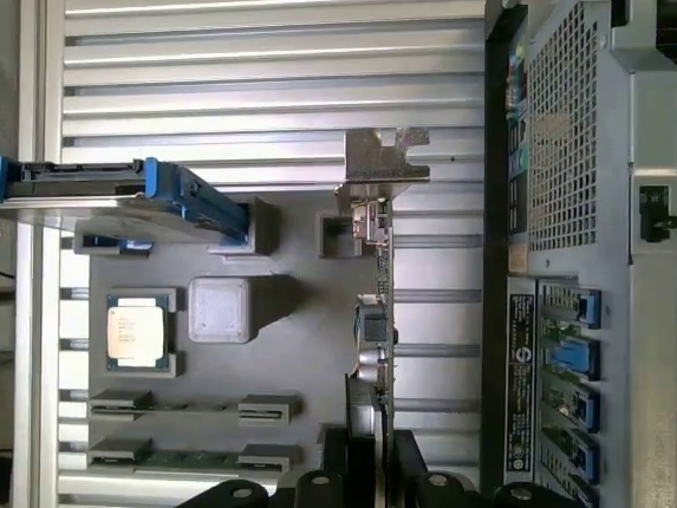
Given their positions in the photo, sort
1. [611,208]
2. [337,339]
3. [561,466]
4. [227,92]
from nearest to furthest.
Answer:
[611,208] → [561,466] → [337,339] → [227,92]

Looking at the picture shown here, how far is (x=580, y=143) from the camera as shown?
0.208 m

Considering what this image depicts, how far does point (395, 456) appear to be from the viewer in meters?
0.119

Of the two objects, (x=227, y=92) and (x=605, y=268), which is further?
(x=227, y=92)

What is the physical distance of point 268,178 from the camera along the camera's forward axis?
1.152ft

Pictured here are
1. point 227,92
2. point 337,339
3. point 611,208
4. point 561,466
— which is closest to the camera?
point 611,208

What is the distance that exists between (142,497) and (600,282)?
1.138 ft

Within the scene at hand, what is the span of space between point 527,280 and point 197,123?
0.267 meters

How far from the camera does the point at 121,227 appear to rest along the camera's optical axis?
26.1 cm

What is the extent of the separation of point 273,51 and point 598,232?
27.0 cm

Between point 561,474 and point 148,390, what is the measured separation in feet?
0.925

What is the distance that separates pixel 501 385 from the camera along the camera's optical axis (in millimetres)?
313

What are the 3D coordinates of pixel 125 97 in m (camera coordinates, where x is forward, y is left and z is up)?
(0.364, 0.167, 0.123)

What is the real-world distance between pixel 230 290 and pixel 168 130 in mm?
214

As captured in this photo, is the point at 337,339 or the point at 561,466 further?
the point at 337,339

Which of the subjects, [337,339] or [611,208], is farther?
[337,339]

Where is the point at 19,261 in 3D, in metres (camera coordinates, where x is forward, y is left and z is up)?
(0.364, 0.255, -0.006)

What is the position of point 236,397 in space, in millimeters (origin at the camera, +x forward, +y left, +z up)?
(335, 74, -105)

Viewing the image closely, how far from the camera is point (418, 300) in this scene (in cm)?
33.8

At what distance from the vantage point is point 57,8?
372mm

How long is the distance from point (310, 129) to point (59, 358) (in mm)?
264

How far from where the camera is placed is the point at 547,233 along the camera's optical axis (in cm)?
24.5

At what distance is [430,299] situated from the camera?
0.337 m
